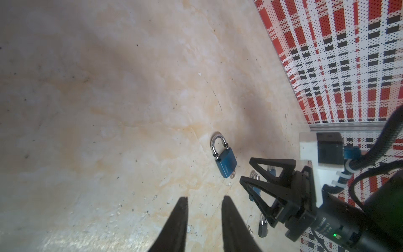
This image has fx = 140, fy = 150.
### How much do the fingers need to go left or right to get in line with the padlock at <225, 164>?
Right 4.5 cm

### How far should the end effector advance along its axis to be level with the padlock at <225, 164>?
~15.4 cm

